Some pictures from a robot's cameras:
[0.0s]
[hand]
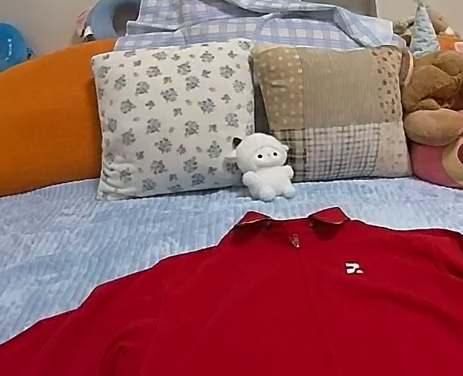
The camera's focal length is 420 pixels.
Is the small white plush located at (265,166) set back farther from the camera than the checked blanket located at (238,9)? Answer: No
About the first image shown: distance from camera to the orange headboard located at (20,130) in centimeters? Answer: Approximately 112.6 centimeters
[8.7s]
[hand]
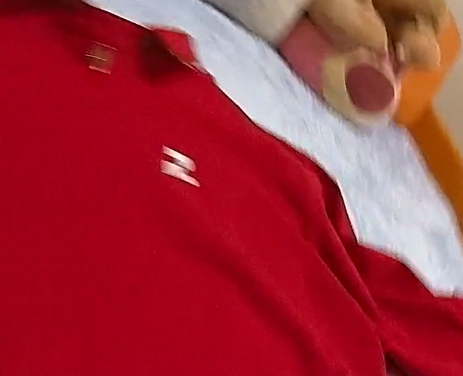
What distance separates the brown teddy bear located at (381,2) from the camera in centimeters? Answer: Approximately 75.8 centimeters
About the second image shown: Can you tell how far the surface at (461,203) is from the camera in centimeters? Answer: Approximately 109.1 centimeters
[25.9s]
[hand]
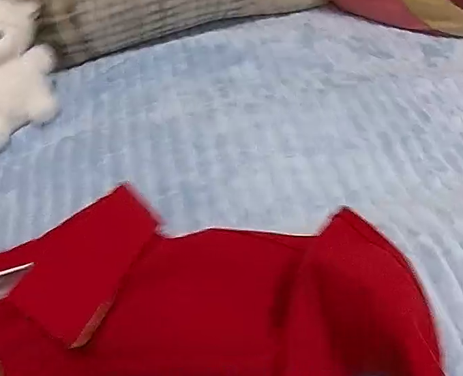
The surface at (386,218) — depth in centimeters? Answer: Approximately 27.8 centimeters
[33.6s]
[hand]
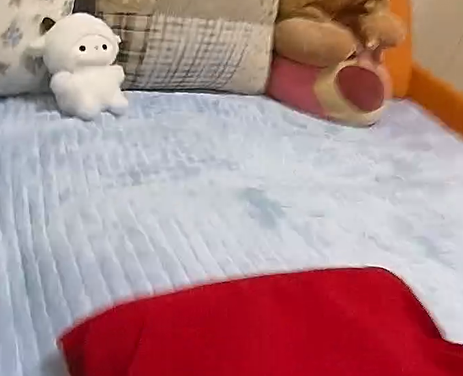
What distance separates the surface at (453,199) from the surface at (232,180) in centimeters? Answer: Approximately 48.2 centimeters
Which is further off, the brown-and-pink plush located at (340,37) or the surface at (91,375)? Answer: The brown-and-pink plush located at (340,37)
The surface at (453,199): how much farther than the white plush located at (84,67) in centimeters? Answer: Approximately 17.8 centimeters
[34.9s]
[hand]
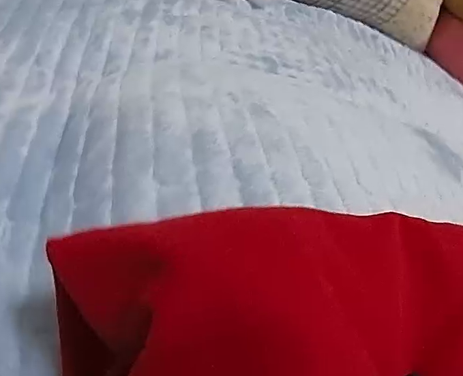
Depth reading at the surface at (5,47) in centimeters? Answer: Approximately 25.0 centimeters
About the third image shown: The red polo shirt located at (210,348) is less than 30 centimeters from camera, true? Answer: Yes
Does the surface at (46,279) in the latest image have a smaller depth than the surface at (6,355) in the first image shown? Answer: Yes
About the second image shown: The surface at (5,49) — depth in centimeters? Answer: Approximately 26.7 centimeters
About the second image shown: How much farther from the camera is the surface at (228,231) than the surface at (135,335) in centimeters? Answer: Approximately 9.8 centimeters
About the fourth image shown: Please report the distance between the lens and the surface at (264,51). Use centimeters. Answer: Approximately 81.6 centimeters
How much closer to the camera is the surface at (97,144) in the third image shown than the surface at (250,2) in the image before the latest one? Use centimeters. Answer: 35.9 centimeters
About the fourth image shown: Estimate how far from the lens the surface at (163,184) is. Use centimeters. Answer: Approximately 49.5 centimeters
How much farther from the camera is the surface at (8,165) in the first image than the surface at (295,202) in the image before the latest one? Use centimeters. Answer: 58.5 centimeters
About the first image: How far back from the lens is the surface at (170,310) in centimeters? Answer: Approximately 57.3 centimeters
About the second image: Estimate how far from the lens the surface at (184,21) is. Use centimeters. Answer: Approximately 56.6 centimeters
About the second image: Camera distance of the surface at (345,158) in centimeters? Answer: Approximately 70.0 centimeters
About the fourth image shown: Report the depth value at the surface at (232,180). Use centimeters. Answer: Approximately 54.6 centimeters
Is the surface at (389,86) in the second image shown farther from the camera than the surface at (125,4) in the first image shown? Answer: No
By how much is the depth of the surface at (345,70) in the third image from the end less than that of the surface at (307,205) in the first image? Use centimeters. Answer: 51.0 centimeters
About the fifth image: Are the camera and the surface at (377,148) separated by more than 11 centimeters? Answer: Yes
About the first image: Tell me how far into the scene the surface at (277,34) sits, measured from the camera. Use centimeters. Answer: Approximately 113.9 centimeters
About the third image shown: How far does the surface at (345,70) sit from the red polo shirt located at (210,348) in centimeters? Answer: Approximately 31.9 centimeters
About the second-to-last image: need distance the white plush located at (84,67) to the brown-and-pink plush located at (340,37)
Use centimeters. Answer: Approximately 51.6 centimeters
